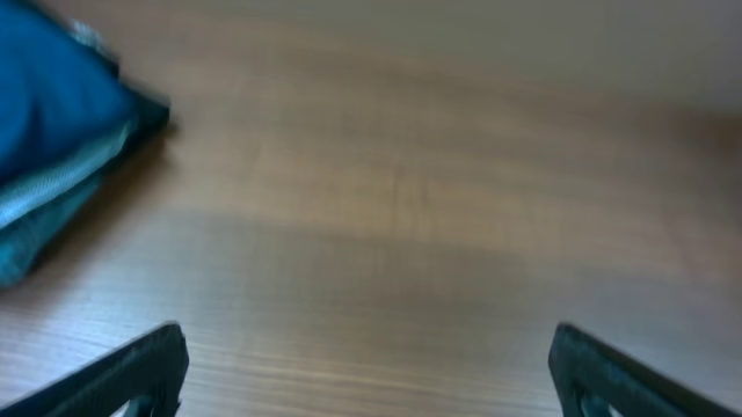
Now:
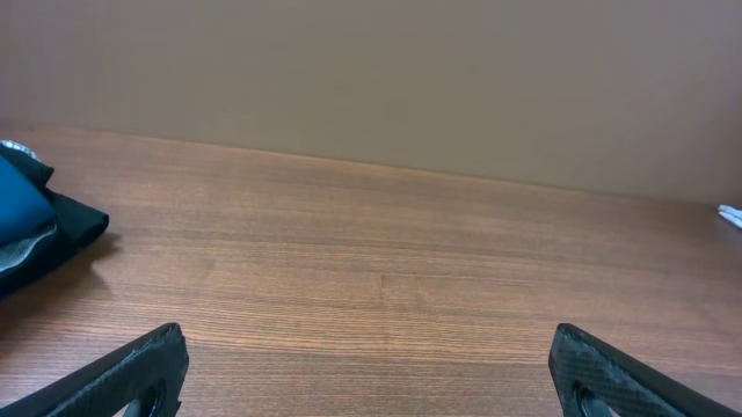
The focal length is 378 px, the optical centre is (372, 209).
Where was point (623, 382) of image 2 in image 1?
on the gripper
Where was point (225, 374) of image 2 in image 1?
[273, 239]
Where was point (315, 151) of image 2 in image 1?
[351, 33]
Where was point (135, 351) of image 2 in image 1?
on the gripper
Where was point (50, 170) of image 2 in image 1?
[121, 57]
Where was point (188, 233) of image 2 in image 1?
[237, 117]
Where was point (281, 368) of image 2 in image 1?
[313, 239]
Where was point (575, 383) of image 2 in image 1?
on the gripper
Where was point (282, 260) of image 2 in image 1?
[316, 149]
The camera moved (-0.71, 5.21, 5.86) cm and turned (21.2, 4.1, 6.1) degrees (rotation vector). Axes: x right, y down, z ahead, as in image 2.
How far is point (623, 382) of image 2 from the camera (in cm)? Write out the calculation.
In image 1: it moves with the camera, so can't triangulate
Estimated depth ≈ 6.9 cm
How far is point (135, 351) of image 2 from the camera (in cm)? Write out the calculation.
In image 1: it moves with the camera, so can't triangulate
Estimated depth ≈ 7.6 cm
